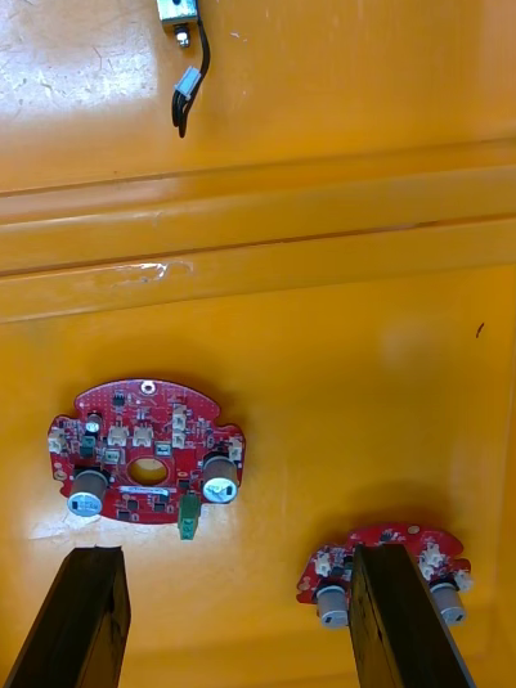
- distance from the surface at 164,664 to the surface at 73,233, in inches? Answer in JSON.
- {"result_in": 10.9}
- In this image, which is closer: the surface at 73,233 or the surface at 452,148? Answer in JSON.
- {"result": "surface at 73,233"}
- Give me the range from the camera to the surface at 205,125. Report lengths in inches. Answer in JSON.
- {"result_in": 7.8}
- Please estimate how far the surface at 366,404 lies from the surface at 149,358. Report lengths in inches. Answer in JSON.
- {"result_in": 4.2}
